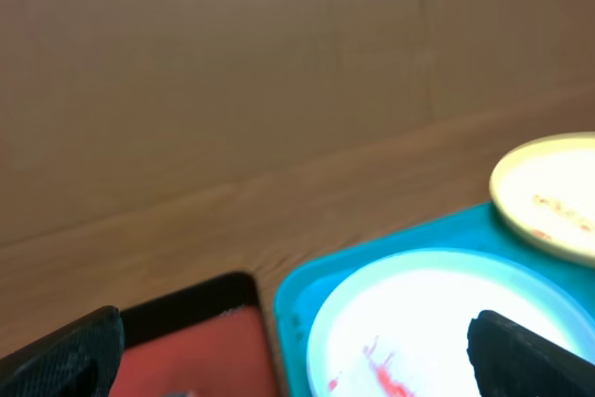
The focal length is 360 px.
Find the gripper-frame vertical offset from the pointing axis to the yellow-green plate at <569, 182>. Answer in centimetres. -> It's 7.3 cm down in the gripper's frame.
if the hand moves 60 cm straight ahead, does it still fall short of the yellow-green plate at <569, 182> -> nope
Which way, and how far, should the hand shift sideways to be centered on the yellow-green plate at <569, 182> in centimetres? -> 28.0 cm to the right, approximately.
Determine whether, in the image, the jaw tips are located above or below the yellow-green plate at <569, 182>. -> In the image, the jaw tips are below the yellow-green plate at <569, 182>.
